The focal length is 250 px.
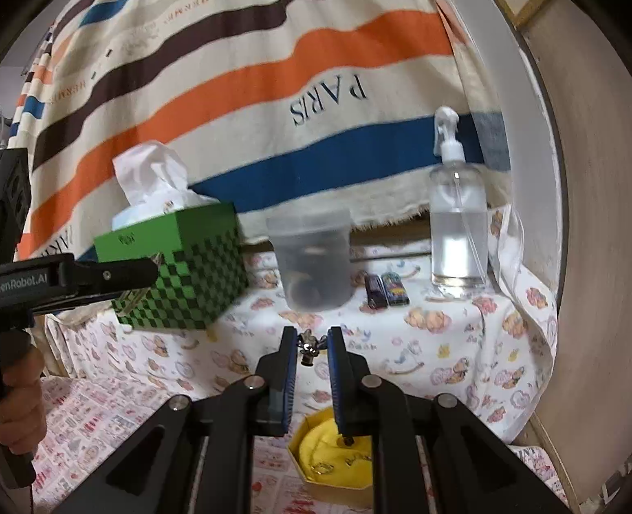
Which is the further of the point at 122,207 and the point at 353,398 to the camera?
the point at 122,207

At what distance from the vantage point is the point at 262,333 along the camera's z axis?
26.0cm

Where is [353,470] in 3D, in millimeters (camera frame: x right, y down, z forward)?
(35, 190, 160)

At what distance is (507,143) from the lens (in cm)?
18.0

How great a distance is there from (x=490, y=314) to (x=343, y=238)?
176 millimetres

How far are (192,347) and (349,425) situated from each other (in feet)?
0.94

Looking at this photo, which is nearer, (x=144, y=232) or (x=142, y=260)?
(x=142, y=260)

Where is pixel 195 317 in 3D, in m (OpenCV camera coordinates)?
(-0.132, 0.066, 0.245)

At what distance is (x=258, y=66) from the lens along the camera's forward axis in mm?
262

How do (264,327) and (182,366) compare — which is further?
(182,366)

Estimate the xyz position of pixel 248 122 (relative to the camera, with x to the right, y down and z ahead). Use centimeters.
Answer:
(-8.8, -17.8, 28.9)

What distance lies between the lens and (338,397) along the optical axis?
7.1 cm

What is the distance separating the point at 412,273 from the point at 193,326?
0.919 ft

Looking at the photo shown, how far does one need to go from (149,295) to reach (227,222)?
14.2cm

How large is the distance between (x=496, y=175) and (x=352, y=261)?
221mm

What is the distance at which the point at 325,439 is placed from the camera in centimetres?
21.0

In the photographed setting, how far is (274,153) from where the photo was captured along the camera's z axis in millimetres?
308

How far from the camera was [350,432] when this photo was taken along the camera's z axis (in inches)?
2.39

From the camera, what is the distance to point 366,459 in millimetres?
178

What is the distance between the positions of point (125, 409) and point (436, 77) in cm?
62.3

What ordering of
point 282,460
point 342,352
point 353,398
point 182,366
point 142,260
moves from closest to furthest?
1. point 353,398
2. point 342,352
3. point 142,260
4. point 282,460
5. point 182,366

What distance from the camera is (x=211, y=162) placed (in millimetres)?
311

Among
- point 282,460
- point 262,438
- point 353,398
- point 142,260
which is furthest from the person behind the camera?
point 262,438
